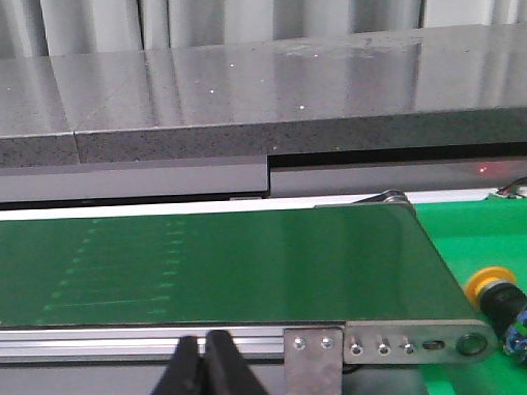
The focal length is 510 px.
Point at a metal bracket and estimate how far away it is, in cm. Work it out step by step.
Position in the image: (312, 348)
Edge pixels: (286, 370), (342, 370)
Span in the image = 342 − 286 = 56 px
True span ≈ 3.2 cm
Distance from the camera = focal length × true span / span in the image = 510 × 3.2 / 56 = 29.1 cm
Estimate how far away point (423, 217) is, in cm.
47.6
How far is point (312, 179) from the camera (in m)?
0.589
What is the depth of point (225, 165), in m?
0.591
